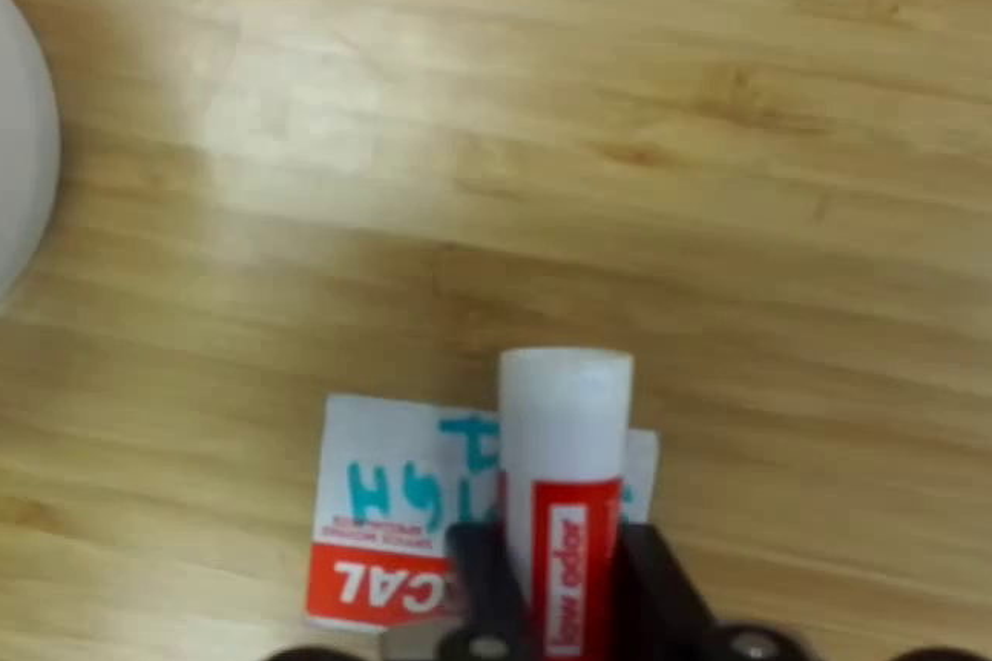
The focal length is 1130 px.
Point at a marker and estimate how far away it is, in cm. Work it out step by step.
Position in the image: (566, 385)
Edge pixels: (506, 539), (615, 539)
Apparent size = 615 - 506 = 109 px
Real size ≈ 1.5 cm
Distance = focal length · real size / apparent size = 1130 · 1.5 / 109 = 15.6 cm
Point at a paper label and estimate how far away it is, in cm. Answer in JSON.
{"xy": [410, 454], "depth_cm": 17.9}
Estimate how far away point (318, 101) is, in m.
0.17
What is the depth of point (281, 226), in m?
0.17
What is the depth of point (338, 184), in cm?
17.2
